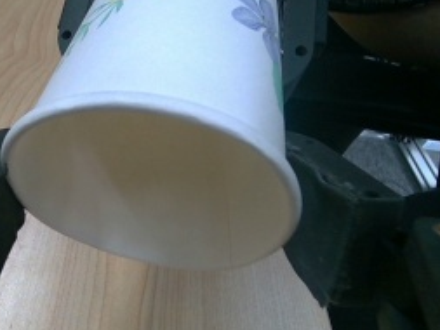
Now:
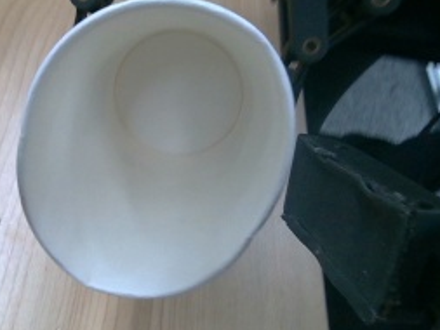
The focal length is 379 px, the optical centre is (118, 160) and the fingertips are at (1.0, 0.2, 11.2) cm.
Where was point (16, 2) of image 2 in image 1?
[7, 71]
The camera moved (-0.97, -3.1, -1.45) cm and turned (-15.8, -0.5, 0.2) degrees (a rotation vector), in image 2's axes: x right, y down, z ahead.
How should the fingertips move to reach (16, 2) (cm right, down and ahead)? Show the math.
In image 1: (7, 71)
Lens distortion: small
With the camera's turn undone = (7, 71) rotated by (15.8, 0.5, -0.2) degrees = (-2, -49)
Disparity in y = -49 − 2 = -51 px
Pixels from centre = -49 − 160 = -209 px
Depth = (focal length × move down − pixels from centre × move ahead) / disparity = (379 × (-3.1) − (-209) × (-1.45)) / (-51) = (-1174.9 − 303.05) / (-51) = -1477.95 / (-51) = 29.0 cm
Right of the camera = (x − centre x) × depth / focal length = (16 − 118) × 29.0 / 379 = -7.8 cm
Down from the camera = (y − centre y) × depth / focal length = (2 − 160) × 29.0 / 379 = -12.1 cm
Offset = (right, down, depth) − fingertips = (-7.8, -12.1, 29.0) − (1.0, 0.2, 11.2) = (-8.8, -12.3, 17.8) cm
Would closing now pinch that exact spot? no
